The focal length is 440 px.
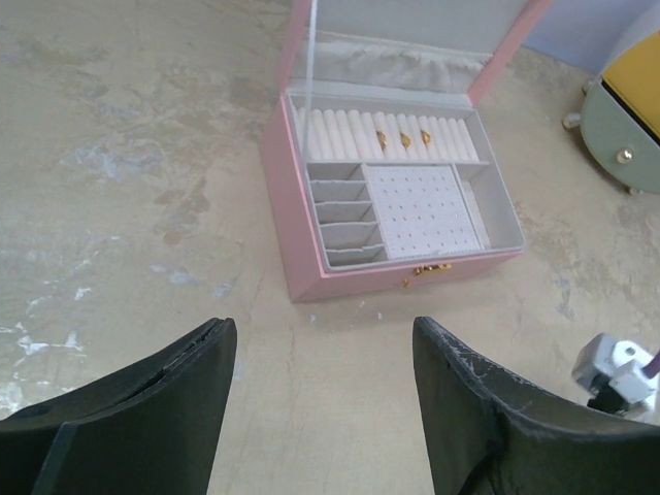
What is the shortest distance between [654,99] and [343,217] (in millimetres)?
497

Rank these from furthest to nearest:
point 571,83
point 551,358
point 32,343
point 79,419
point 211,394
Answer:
point 571,83 > point 551,358 > point 32,343 > point 211,394 > point 79,419

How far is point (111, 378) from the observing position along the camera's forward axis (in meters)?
0.091

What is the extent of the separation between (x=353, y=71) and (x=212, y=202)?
0.179 m

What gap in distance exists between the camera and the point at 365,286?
1.361 feet

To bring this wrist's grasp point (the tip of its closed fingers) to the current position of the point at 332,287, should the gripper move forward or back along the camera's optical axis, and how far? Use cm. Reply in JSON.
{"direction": "forward", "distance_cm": 23.8}

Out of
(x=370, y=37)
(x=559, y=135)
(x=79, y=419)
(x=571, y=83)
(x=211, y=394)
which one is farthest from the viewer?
(x=571, y=83)

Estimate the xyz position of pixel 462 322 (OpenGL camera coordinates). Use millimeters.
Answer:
(145, -82, -478)

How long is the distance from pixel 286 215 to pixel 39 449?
35.3 cm

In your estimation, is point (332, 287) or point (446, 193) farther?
point (446, 193)

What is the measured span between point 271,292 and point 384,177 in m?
0.148

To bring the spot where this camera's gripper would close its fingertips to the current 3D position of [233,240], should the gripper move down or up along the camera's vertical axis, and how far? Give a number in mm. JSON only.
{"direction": "up", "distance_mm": 32}

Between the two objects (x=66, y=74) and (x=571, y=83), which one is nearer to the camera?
(x=66, y=74)

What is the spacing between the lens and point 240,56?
0.491 metres

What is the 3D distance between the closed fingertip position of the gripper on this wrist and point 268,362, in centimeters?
25.2

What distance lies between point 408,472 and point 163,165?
0.358m

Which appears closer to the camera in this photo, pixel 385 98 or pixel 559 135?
pixel 385 98

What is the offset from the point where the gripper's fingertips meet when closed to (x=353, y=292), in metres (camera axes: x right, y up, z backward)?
(0.025, -0.017, -0.282)

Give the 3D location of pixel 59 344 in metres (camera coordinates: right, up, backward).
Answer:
(-0.199, -0.072, -0.330)

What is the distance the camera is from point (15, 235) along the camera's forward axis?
345 millimetres

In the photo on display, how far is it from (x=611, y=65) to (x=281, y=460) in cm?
64.1

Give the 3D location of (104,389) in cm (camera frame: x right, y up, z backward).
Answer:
(-4.3, -2.7, -8.6)

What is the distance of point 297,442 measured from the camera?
369 millimetres

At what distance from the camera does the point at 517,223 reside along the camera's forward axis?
442 mm

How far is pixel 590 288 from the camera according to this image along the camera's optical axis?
581mm

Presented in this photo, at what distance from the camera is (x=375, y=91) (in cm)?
43.8

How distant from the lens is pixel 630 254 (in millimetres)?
644
